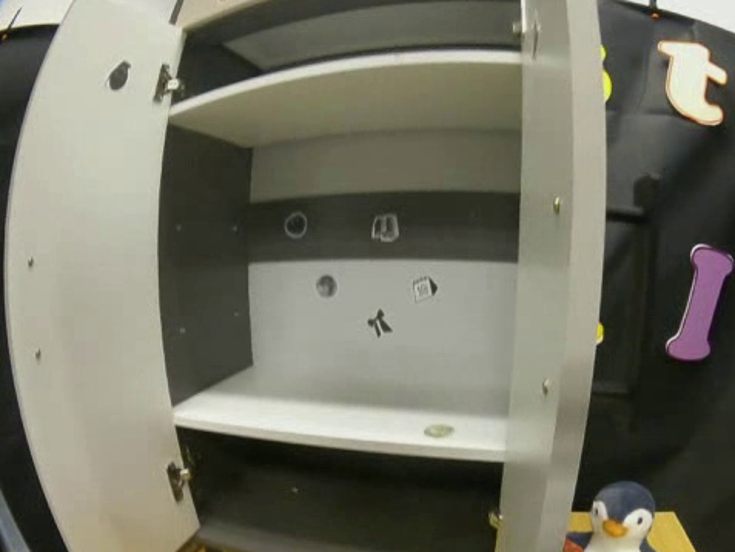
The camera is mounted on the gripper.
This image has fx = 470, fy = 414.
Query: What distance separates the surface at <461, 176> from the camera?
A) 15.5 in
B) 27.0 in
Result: B
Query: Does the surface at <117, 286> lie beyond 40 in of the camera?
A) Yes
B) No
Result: B
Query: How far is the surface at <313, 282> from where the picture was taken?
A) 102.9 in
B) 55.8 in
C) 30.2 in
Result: C
